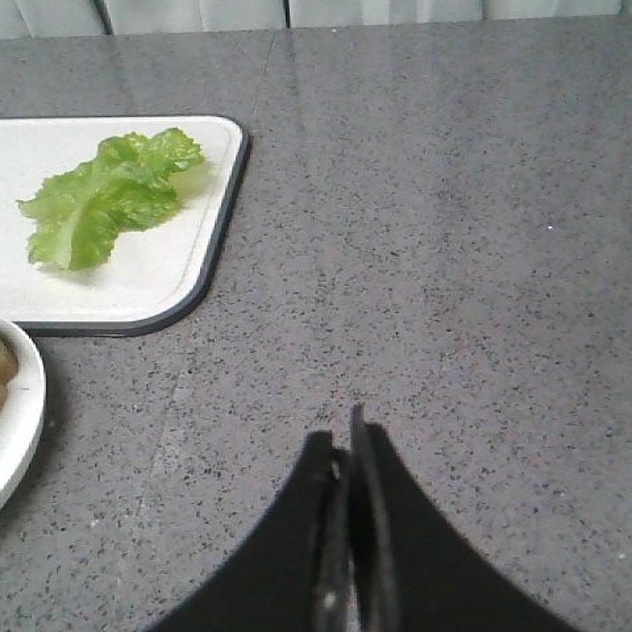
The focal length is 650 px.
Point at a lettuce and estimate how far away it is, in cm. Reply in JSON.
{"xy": [119, 191], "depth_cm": 45.3}
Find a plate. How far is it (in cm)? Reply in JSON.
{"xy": [1, 464], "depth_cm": 32.5}
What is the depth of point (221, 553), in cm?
29.3
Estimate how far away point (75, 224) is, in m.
0.422
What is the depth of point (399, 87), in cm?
57.9
